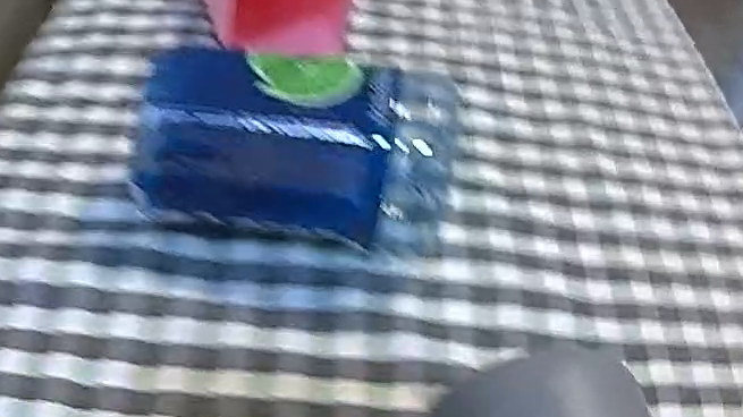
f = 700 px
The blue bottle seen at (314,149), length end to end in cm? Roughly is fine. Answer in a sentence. From one end to the other, the blue bottle seen at (314,149) is roughly 11 cm.
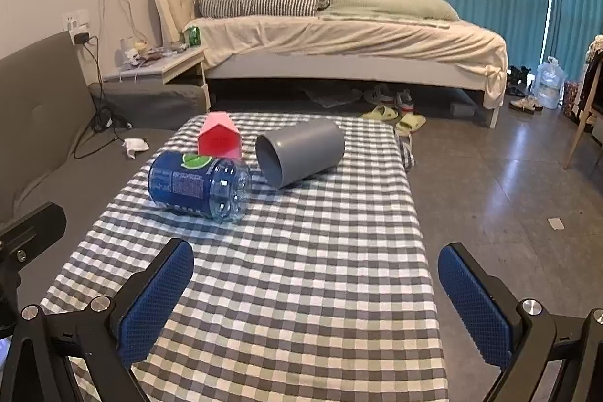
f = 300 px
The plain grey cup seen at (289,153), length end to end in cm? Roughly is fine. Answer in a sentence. From one end to the other, the plain grey cup seen at (289,153) is roughly 12 cm.
